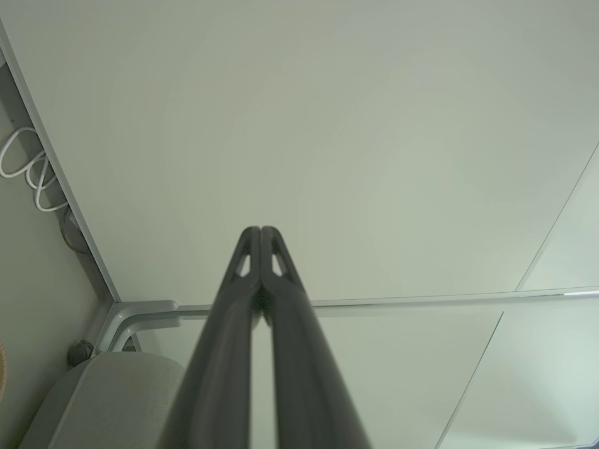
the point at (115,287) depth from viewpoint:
81.7cm
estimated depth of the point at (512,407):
123.7cm
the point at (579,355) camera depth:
105.0cm
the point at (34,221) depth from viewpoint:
61.5cm
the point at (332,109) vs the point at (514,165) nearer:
The point at (332,109)
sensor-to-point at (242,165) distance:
63.7cm
